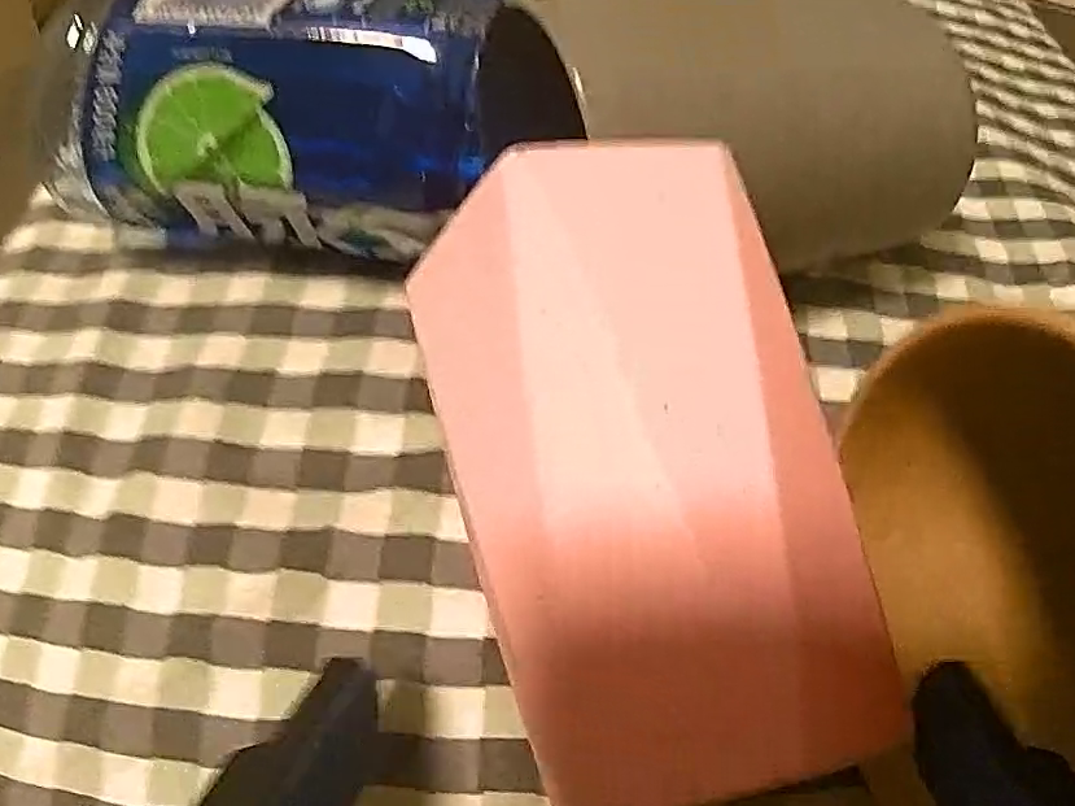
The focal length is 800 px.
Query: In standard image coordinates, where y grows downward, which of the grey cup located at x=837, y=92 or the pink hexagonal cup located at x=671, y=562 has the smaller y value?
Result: The grey cup
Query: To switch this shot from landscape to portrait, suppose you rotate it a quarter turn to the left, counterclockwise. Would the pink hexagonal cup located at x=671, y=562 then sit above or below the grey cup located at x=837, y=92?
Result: Below
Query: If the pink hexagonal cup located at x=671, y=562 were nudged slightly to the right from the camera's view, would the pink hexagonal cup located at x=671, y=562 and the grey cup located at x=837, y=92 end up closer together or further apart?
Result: Closer together
